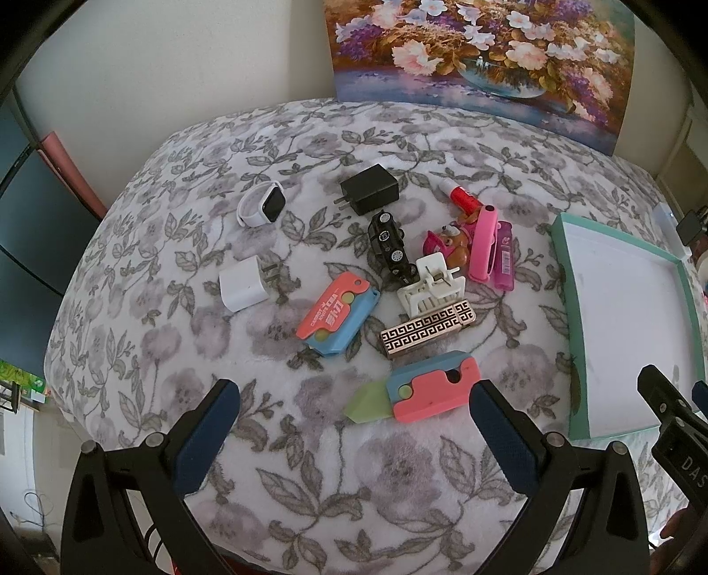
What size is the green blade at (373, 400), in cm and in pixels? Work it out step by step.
Physical size ≈ 3.3 cm
Edge pixels: (345, 406), (389, 398)
Size in the image = √((389 - 345)² + (406 - 398)²) = 45 px
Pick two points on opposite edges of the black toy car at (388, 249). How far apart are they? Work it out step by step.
Physical size ≈ 2.7 cm
Edge pixels: (374, 255), (404, 244)
Size in the image = √((404 - 374)² + (255 - 244)²) = 32 px
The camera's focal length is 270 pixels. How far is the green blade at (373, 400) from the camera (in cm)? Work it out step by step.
Distance = focal length · physical size / size in the image = 270 · 3.3 / 45 = 19.8 cm
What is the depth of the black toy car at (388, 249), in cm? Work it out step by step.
Distance = focal length · physical size / size in the image = 270 · 2.7 / 32 = 22.8 cm
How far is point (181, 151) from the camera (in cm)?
45.0
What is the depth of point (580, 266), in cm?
22.1
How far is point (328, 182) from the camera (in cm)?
30.9
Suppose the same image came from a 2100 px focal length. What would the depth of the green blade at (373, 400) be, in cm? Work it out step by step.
Distance = focal length · physical size / size in the image = 2100 · 3.3 / 45 = 154.0 cm
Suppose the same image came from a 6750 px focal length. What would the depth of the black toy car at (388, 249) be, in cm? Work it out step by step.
Distance = focal length · physical size / size in the image = 6750 · 2.7 / 32 = 569.5 cm
